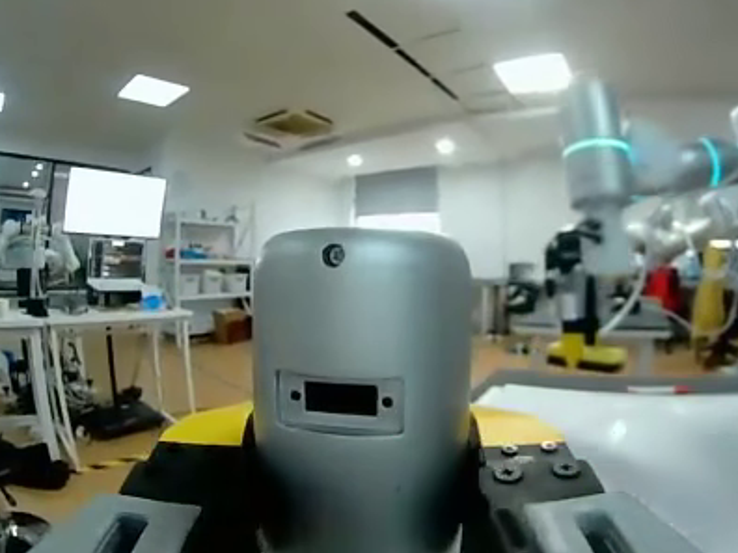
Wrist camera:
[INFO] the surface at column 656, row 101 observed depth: 3.0 metres
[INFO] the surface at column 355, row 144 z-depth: 4.8 metres
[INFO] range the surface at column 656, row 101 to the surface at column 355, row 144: 3.7 metres
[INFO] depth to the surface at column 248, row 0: 2.0 metres
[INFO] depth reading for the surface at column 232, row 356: 3.8 metres
